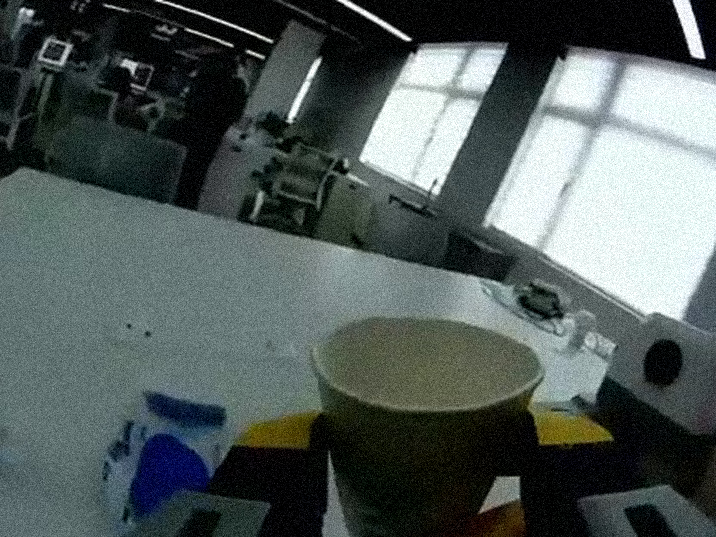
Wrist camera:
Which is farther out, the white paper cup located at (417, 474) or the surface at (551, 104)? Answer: The surface at (551, 104)
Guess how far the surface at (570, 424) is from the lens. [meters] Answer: 0.08 m
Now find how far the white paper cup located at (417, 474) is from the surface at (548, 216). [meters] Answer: 2.66 m
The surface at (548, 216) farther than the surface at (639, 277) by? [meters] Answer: 0.62 m
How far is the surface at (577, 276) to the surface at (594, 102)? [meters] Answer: 1.34 m
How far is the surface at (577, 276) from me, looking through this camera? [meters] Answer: 2.07 m
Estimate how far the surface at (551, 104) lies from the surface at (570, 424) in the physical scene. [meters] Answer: 3.06 m
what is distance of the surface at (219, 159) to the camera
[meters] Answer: 2.86 m
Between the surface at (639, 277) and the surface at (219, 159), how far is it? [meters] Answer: 3.26 m
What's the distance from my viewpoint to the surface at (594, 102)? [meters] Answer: 2.07 m
